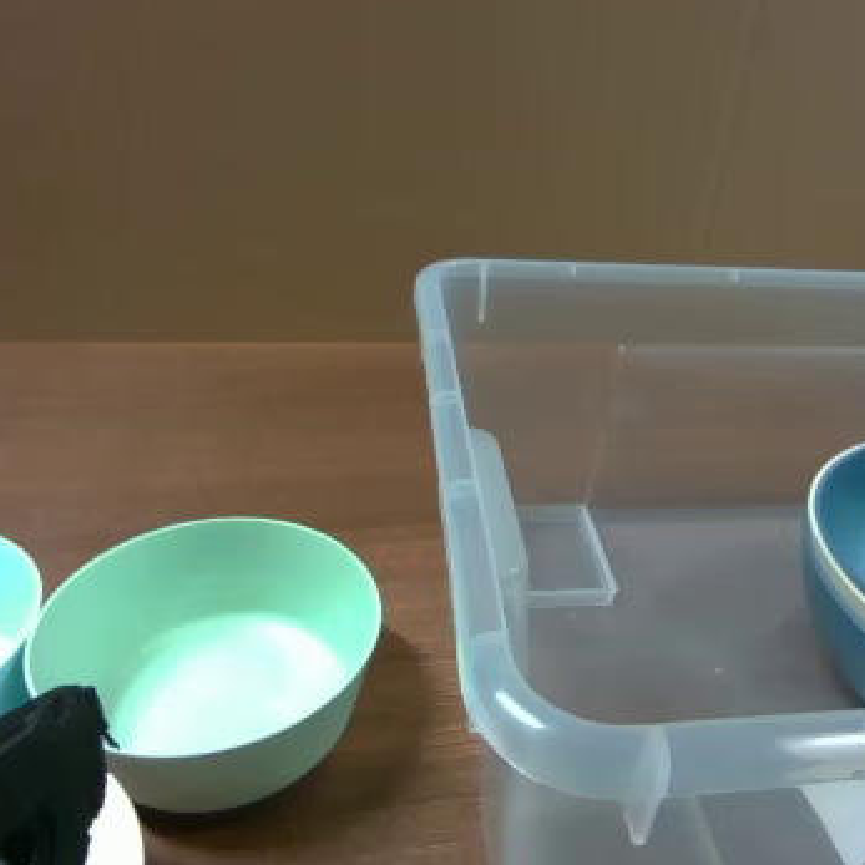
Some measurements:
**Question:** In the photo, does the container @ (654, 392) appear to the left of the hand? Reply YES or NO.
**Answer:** NO.

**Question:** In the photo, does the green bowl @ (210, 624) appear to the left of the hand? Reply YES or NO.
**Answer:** YES.

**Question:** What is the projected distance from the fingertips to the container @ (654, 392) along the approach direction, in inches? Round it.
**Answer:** Projected onto the approach axis, the distance from the fingertips to the container @ (654, 392) comes to 12 in.

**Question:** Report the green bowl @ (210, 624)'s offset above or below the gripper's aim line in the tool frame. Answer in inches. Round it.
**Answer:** The gripper's vertical error to the green bowl @ (210, 624), expressed in its own frame, is 6 in down.

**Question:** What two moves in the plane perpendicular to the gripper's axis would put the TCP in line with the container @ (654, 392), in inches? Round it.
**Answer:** The alignment correction needed for the container @ (654, 392) in the tool frame is 3 in right and 3 in down.

